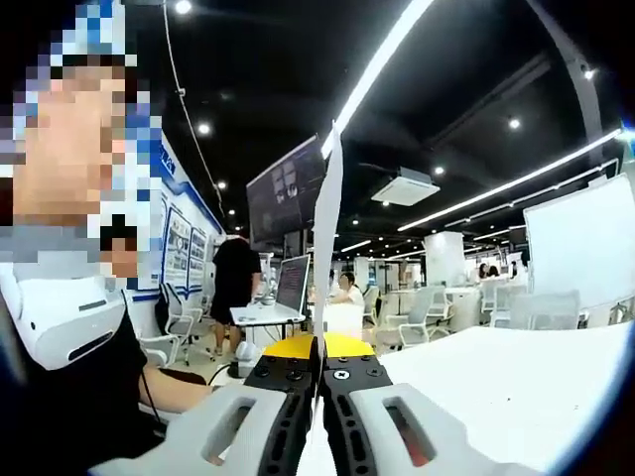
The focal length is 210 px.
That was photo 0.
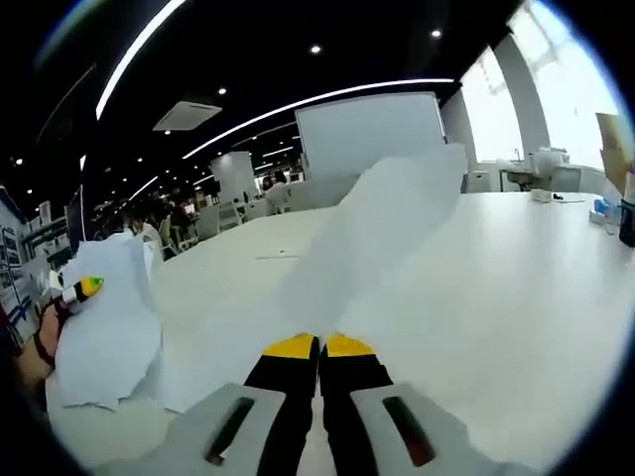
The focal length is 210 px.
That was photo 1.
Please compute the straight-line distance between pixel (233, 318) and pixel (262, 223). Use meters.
0.77 m
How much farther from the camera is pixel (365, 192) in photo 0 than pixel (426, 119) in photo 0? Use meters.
1.92 m
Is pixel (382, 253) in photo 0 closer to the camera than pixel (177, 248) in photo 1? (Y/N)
N
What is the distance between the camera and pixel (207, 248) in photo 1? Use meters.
0.71 m
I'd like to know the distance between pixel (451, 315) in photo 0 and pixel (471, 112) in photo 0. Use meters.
2.96 m
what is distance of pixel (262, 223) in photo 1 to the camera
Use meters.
0.97 m
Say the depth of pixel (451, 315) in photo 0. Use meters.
2.68 m
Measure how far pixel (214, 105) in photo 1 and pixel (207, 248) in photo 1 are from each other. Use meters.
3.11 m
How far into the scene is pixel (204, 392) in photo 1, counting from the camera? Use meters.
0.12 m
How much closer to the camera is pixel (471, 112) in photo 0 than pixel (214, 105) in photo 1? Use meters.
0.86 m
